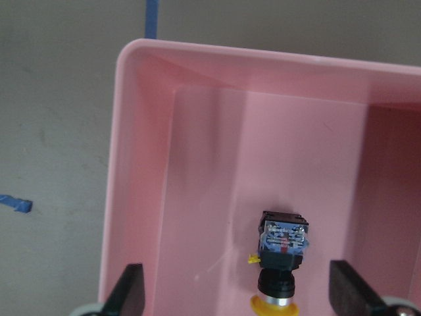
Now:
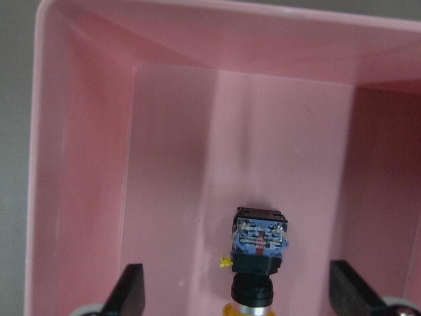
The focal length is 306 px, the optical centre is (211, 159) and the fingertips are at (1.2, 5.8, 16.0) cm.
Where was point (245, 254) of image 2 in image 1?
[271, 252]
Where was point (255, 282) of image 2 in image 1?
[280, 276]
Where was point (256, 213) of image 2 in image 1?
[280, 217]
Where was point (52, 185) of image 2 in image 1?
[121, 193]
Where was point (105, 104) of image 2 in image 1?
[154, 122]
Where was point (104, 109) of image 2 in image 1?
[153, 126]
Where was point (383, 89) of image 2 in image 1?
[393, 108]
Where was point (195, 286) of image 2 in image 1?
[224, 280]
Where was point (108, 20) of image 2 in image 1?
[167, 61]
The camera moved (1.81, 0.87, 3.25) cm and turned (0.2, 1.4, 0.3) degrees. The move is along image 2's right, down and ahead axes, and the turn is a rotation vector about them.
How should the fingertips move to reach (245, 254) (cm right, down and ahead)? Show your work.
Match in image 1: (271, 252)
Lens distortion: small
With the camera's turn undone = (271, 252) rotated by (-0.2, -1.4, -0.3) degrees = (264, 252)
Shift in x = 264 − 245 = 19 px
Pixels from centre = 264 − 211 = 53 px
Depth = (focal length × move right − pixels from centre × move ahead) ÷ shift = (306 × 1.81 − 53 × 3.25) ÷ 19 = (553.86 − 172.25) ÷ 19 = 381.61 ÷ 19 = 20.1 cm
Right of the camera = (x − centre x) × depth ÷ focal length = (245 − 211) × 20.1 ÷ 306 = 2.2 cm
Down from the camera = (y − centre y) × depth ÷ focal length = (254 − 159) × 20.1 ÷ 306 = 6.2 cm
Offset = (right, down, depth) − fingertips = (2.2, 6.2, 20.1) − (1.2, 5.8, 16.0) = (1.0, 0.4, 4.1) cm
Between the fingers? no
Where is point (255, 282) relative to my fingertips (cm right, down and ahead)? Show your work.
Match in image 1: (280, 276)
Lens distortion: small
With the camera's turn undone = (280, 276) rotated by (-0.2, -1.4, -0.3) degrees = (273, 276)
Shift in x = 273 − 255 = 18 px
Pixels from centre = 273 − 211 = 62 px
Depth = (focal length × move right − pixels from centre × move ahead) ÷ shift = (306 × 1.81 − 62 × 3.25) ÷ 18 = (553.86 − 201.5) ÷ 18 = 352.36 ÷ 18 = 19.6 cm
Right of the camera = (x − centre x) × depth ÷ focal length = (255 − 211) × 19.6 ÷ 306 = 2.8 cm
Down from the camera = (y − centre y) × depth ÷ focal length = (282 − 159) × 19.6 ÷ 306 = 7.9 cm
Offset = (right, down, depth) − fingertips = (2.8, 7.9, 19.6) − (1.2, 5.8, 16.0) = (1.6, 2.1, 3.6) cm
Between the fingers? no
